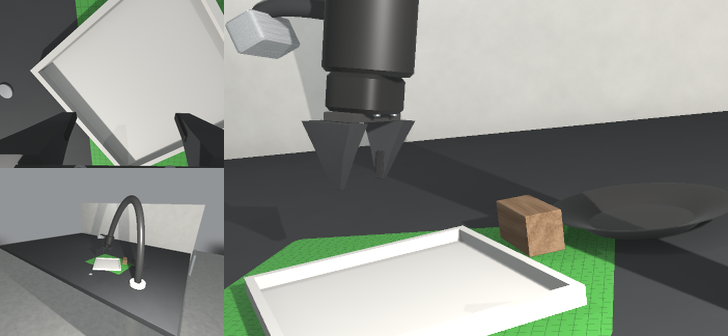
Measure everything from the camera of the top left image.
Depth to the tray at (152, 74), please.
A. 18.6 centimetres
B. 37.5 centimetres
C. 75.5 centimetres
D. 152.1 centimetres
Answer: A.
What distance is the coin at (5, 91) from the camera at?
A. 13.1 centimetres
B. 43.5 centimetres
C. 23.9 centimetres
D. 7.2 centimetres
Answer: C.
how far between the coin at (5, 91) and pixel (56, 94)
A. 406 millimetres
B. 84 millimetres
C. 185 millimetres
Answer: B.
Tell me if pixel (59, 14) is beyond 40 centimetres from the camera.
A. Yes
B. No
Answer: B.
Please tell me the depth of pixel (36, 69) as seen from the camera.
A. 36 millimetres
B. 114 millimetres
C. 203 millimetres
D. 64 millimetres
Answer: C.
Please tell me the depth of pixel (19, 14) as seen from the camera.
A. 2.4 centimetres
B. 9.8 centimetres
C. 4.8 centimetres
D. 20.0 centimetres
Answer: D.
